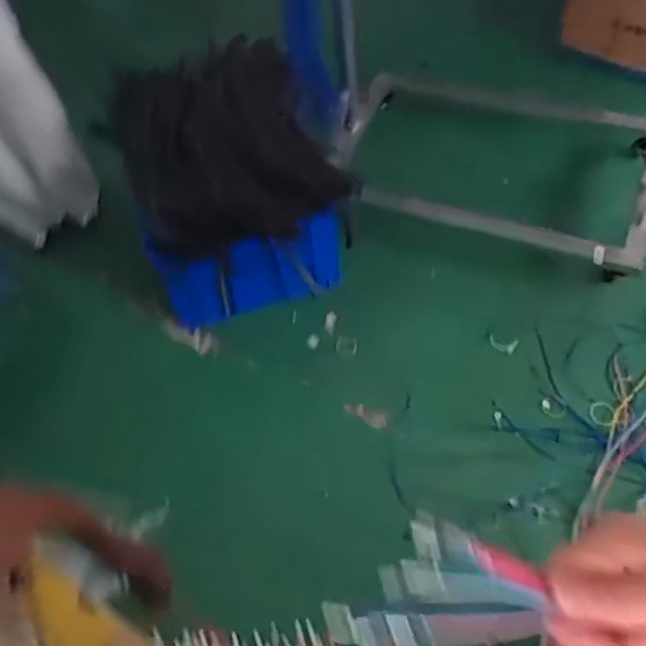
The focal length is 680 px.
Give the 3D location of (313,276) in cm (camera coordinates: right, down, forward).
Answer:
(-2.2, -10.6, 155.5)

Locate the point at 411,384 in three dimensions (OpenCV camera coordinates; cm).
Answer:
(20.4, 14.2, 157.8)

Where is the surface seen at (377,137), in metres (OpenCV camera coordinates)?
(0.152, -0.522, 1.921)

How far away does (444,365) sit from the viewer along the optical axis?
1.591 meters

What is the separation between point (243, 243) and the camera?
1469mm

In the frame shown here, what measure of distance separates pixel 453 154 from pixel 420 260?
0.420 meters

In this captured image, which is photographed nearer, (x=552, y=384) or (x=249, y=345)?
(x=552, y=384)

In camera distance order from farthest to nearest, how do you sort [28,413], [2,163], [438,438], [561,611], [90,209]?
[90,209]
[2,163]
[438,438]
[28,413]
[561,611]

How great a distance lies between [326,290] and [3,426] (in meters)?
0.730

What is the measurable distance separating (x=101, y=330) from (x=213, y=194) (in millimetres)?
359

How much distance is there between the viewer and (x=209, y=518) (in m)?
1.288

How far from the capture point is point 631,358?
4.902ft

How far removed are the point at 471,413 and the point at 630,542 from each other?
1173 mm

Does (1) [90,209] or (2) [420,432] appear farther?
(1) [90,209]

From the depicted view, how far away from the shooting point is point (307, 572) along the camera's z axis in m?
1.287

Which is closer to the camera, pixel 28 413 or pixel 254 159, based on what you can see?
pixel 28 413

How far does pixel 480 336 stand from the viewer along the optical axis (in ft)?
5.147

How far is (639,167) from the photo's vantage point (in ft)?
6.278

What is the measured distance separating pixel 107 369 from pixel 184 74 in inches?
27.61

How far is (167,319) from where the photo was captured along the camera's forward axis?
5.287 feet

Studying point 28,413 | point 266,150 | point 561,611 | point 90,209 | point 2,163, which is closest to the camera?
point 561,611

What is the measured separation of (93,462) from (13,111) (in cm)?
93.3

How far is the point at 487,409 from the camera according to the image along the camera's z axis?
57.74 inches
